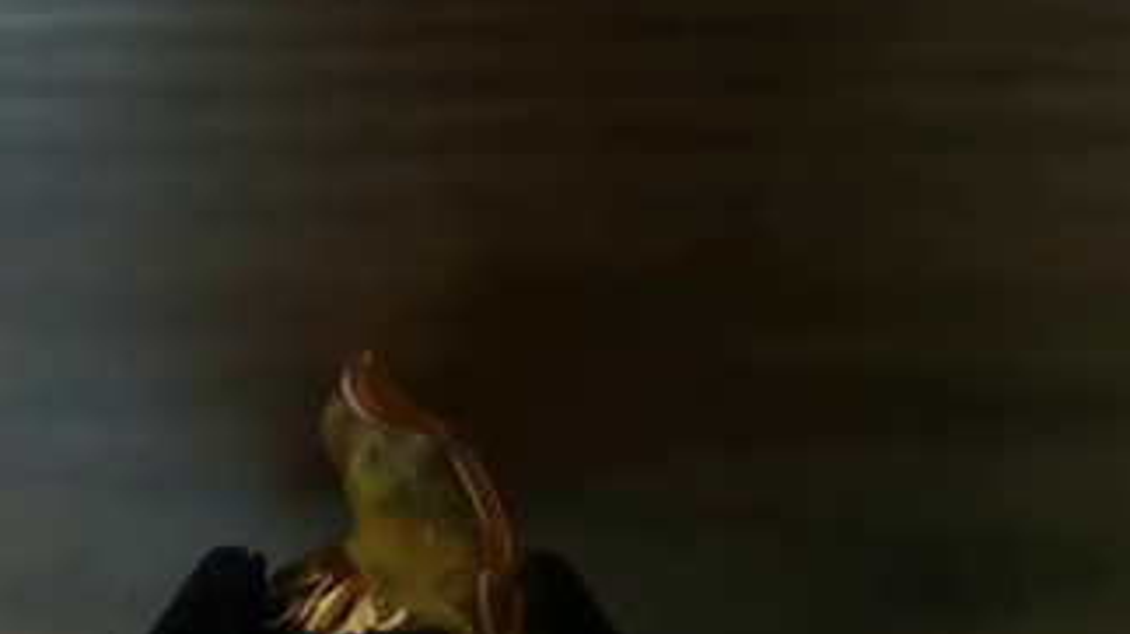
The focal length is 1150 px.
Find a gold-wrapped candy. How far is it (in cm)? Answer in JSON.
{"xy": [397, 621], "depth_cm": 7.8}
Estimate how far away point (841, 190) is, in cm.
9.7
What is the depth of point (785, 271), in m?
0.10
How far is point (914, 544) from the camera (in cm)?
10.6
